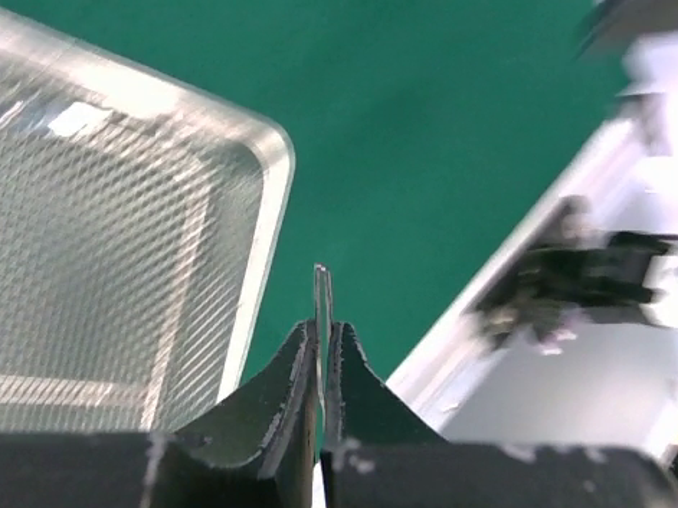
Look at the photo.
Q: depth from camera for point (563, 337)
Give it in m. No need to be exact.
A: 0.67 metres
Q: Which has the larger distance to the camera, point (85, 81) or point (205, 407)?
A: point (205, 407)
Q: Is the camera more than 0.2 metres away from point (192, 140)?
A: yes
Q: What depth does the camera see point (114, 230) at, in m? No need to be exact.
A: 0.35 metres
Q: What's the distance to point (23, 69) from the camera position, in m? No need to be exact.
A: 0.29 metres
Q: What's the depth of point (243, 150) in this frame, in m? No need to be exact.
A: 0.35 metres
